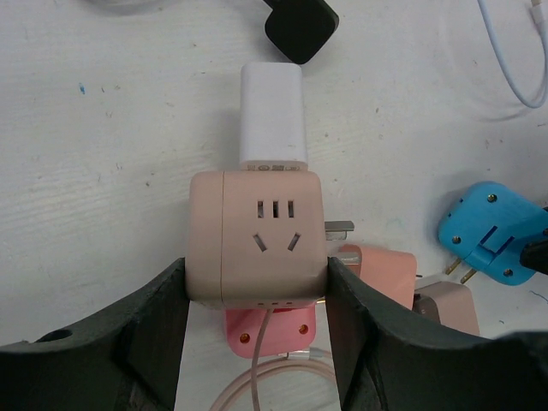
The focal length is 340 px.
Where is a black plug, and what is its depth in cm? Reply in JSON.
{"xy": [300, 26], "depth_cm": 19.1}
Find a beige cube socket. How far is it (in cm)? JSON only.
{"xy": [258, 235], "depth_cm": 13.2}
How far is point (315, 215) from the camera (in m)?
0.138
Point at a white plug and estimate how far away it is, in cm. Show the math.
Pixel: (272, 116)
Edges: (240, 114), (303, 112)
Size in pixels = √((303 − 240)² + (114 − 112)²) = 63 px
Real size ≈ 2.9 cm
Depth = focal length × real size / size in pixels = 340 × 2.9 / 63 = 15.7 cm
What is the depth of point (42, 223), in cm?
17.8
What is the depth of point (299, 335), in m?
0.198
